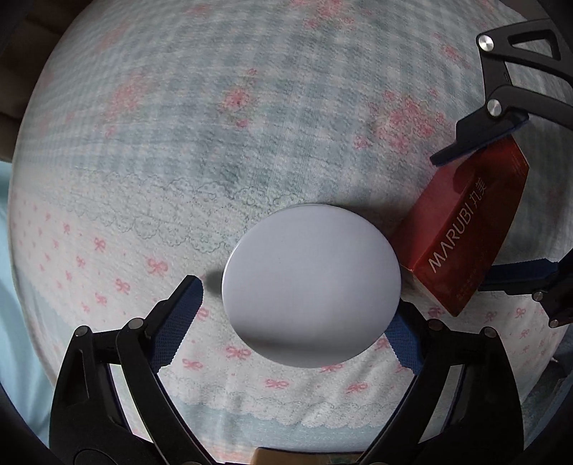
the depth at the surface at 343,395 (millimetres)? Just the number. 117
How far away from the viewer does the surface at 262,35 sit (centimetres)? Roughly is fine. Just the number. 11
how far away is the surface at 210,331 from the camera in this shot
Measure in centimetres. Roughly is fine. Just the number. 12
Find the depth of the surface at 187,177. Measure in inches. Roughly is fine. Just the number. 5
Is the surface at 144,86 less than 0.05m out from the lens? Nope.
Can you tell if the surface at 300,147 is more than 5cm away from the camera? Yep.
